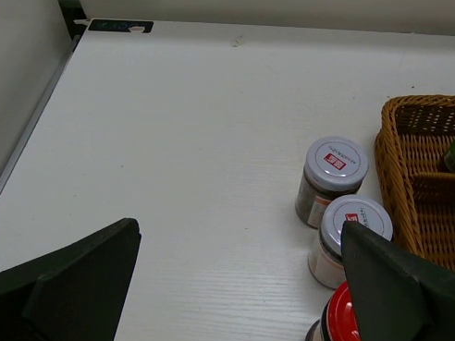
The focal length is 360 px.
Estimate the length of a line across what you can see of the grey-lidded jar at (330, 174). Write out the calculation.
Real size: about 10.5 cm
Opposite edges: (306, 223), (348, 139)
Size in pixels = sqrt((348 - 306)^2 + (223 - 139)^2) = 94 px
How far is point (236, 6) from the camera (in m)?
0.634
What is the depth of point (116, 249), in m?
0.127
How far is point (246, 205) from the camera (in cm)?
43.8
